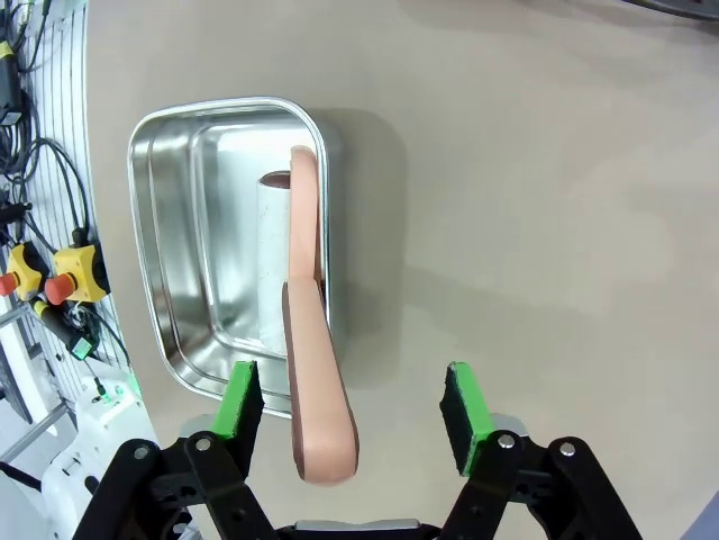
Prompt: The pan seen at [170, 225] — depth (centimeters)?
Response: 25 cm.

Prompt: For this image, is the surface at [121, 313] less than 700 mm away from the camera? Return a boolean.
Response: true

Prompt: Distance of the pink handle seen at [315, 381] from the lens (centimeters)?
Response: 13 cm, roughly.

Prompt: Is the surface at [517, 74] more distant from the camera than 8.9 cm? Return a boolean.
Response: true

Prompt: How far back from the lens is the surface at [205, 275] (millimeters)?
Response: The surface at [205, 275] sits about 281 mm away.

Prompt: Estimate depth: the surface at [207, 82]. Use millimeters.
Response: Around 234 mm.

